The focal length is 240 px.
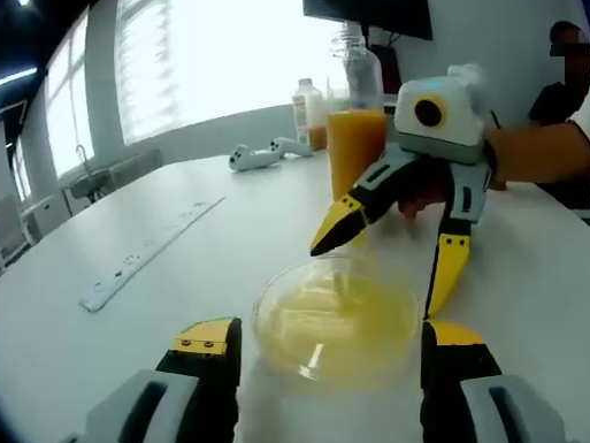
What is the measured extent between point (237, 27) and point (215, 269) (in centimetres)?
137.9

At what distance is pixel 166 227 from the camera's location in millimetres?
337

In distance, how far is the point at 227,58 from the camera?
109.5 centimetres

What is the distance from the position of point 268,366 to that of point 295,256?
0.383ft

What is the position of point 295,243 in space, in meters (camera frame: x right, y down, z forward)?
(0.000, 0.022, 0.248)

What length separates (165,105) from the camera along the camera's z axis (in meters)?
1.299

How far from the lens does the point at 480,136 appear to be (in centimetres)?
13.4

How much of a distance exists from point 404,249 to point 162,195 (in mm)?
524

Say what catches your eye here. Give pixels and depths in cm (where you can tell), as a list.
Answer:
- small bottle (308, 114): 63.6 cm
- white power strip (151, 251): 27.5 cm
- white controller (266, 157): 56.6 cm
- white table (121, 331)
- clear Petri dish (339, 323)

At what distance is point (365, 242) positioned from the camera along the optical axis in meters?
0.230

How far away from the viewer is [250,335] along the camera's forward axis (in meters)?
0.150

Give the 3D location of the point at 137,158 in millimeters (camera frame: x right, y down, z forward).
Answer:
(-1078, -412, 1354)

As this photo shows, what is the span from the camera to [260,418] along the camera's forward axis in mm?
95

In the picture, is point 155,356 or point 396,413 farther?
point 155,356

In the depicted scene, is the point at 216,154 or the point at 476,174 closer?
the point at 476,174

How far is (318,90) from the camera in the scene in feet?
2.063

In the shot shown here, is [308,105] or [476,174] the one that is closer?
[476,174]

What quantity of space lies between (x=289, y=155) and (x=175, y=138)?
1.084 m
